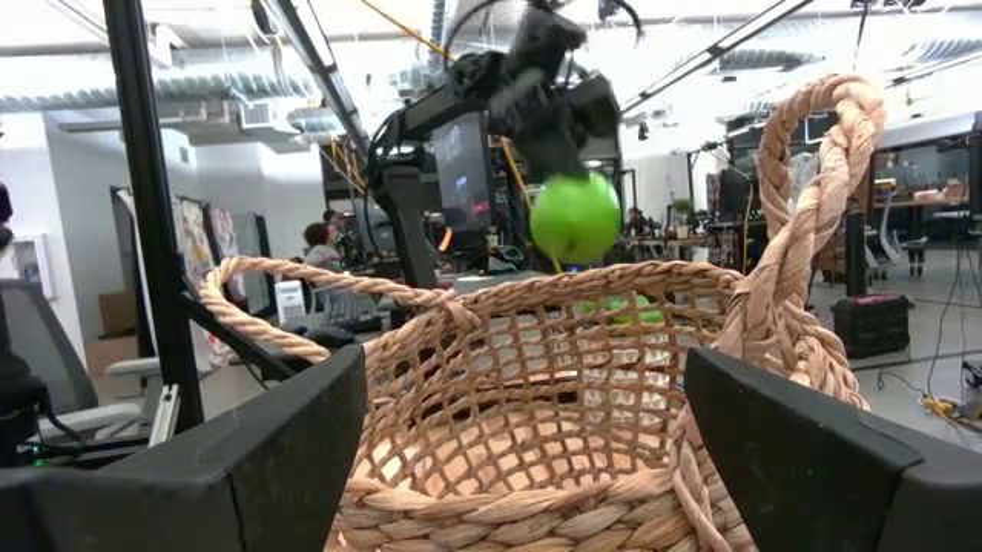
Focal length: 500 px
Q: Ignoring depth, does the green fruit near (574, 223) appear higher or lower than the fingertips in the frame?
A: higher
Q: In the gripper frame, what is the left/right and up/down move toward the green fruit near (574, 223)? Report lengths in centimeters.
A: right 6.9 centimeters, down 5.9 centimeters
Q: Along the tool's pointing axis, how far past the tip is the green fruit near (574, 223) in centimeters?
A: about 35.3 centimeters
